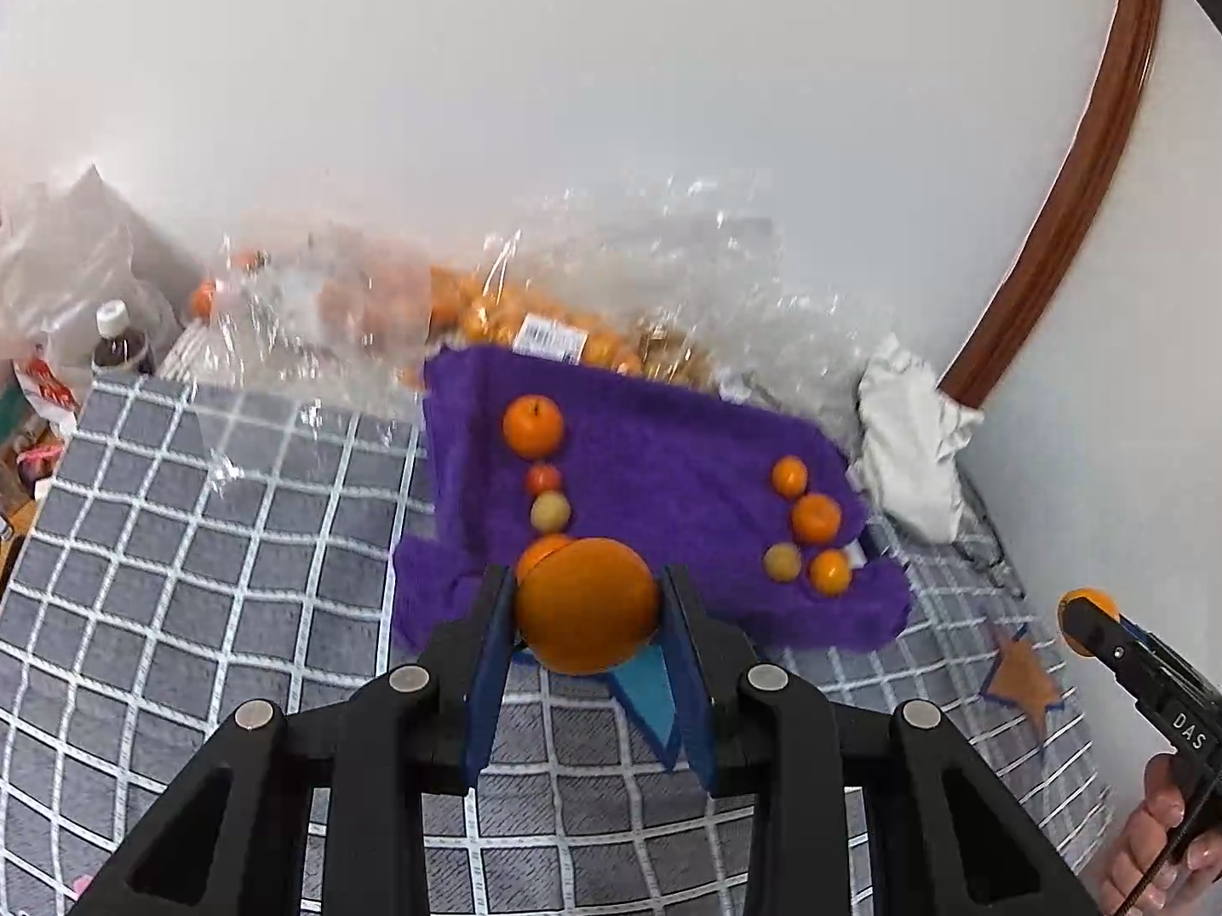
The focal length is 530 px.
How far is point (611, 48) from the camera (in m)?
0.37
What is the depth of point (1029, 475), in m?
0.55
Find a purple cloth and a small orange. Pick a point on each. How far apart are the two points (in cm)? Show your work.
Purple cloth: at (662, 467), depth ≈ 40.7 cm
Small orange: at (535, 429), depth ≈ 34.8 cm
Difference across the image ≈ 9.8 cm
Depth difference = 40.7 - 34.8 = 5.9 cm
Straight-line distance = sqrt(difference across the image^2 + depth difference^2) = sqrt(9.8^2 + 5.9^2) = 11.4 cm
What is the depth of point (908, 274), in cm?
56.3
